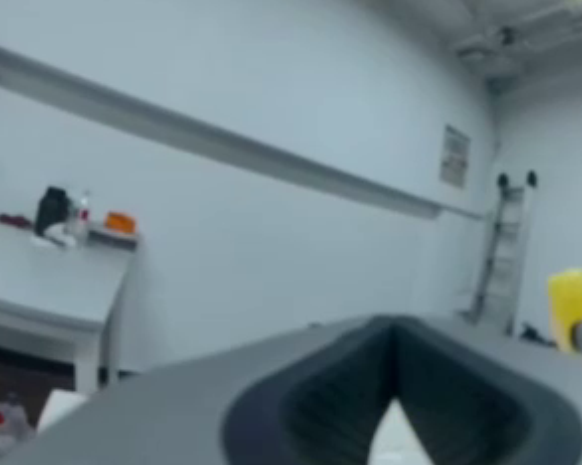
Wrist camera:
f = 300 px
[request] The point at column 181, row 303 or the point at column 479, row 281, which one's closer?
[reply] Closer: the point at column 181, row 303
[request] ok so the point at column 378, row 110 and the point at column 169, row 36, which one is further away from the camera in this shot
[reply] The point at column 378, row 110 is further.
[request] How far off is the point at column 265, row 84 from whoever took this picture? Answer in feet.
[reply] 5.4 ft or so.
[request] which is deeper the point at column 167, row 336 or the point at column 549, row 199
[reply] The point at column 549, row 199, it's more distant.
